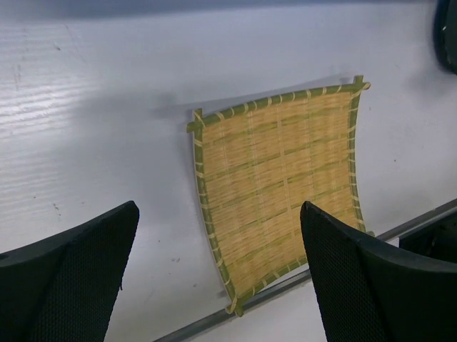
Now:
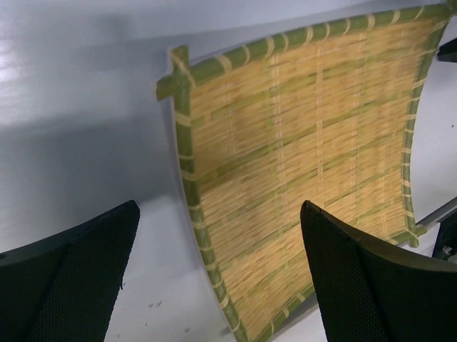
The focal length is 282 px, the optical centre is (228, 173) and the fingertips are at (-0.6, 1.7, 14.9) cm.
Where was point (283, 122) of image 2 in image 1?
[257, 149]
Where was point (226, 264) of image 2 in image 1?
[222, 237]
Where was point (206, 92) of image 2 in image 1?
[210, 130]
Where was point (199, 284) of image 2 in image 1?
[203, 248]
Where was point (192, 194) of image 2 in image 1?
[202, 186]
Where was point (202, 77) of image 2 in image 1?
[208, 123]
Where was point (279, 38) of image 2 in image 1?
[251, 103]
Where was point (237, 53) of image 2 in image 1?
[227, 111]
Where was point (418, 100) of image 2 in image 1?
[353, 139]
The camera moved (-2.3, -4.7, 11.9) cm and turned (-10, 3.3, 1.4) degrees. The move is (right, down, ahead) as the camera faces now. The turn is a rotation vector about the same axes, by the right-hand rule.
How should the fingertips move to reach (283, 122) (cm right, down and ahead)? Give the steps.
Same point in image 1: (257, 149)
Lens distortion: small
Corrected for the turn = (257, 149) rotated by (10, -3.3, -1.4) degrees = (240, 98)
Shift in x = 240 - 283 = -43 px
Pixels from centre = 240 - 228 = 12 px
Depth = (focal length * move right - pixels from centre * move ahead) / shift = (282 * (-2.3) - 12 * 11.9) / (-43) = (-648.6 - 142.8) / (-43) = -791.4 / (-43) = 18.4 cm
Right of the camera = (x - centre x) * depth / focal length = (283 - 228) * 18.4 / 282 = 3.6 cm
Down from the camera = (y - centre y) * depth / focal length = (122 - 173) * 18.4 / 282 = -3.3 cm
From the fingertips = (right, down, depth) - fingertips = (3.6, -3.3, 18.4) - (-0.6, 1.7, 14.9) = (4.2, -5.0, 3.5) cm
Would closing now pinch that exact spot? no
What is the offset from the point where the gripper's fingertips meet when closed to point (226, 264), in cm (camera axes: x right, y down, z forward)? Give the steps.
Same point in image 1: (222, 237)
Lens distortion: small
Corrected for the turn = (222, 237) rotated by (10, -3.3, -1.4) degrees = (207, 187)
Shift in y = 187 - 264 = -77 px
Pixels from centre = 187 - 173 = 14 px
Depth = (focal length * move down - pixels from centre * move ahead) / shift = (282 * (-4.7) - 14 * 11.9) / (-77) = (-1325.4 - 166.6) / (-77) = -1492 / (-77) = 19.4 cm
Right of the camera = (x - centre x) * depth / focal length = (226 - 228) * 19.4 / 282 = -0.1 cm
Down from the camera = (y - centre y) * depth / focal length = (264 - 173) * 19.4 / 282 = 6.3 cm
From the fingertips = (right, down, depth) - fingertips = (-0.1, 6.3, 19.4) - (-0.6, 1.7, 14.9) = (0.5, 4.6, 4.5) cm
Would closing now pinch that exact spot? no
